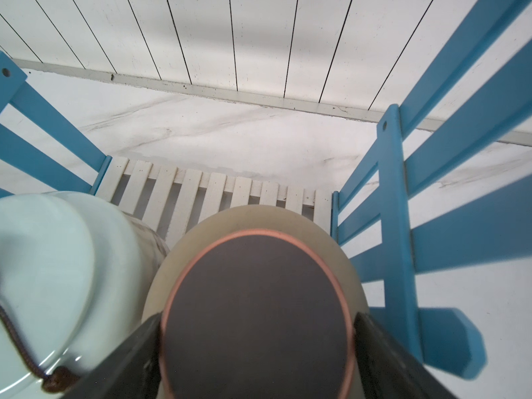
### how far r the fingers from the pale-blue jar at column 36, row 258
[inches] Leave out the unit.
4.8

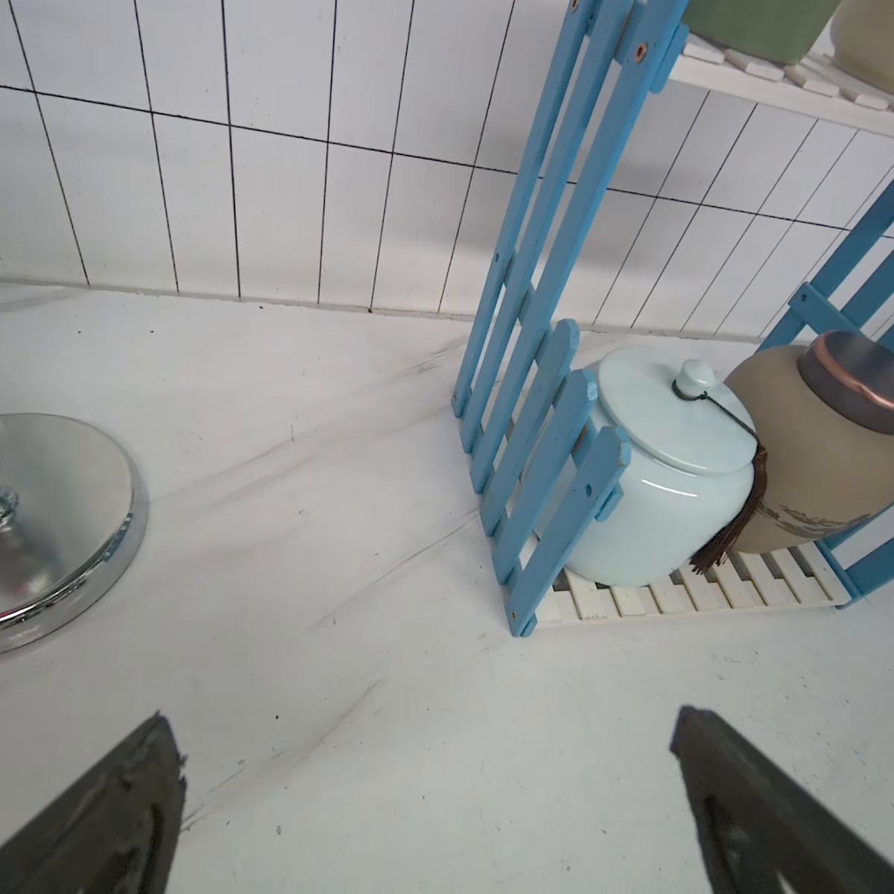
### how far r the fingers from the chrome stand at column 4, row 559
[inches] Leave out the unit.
11.0

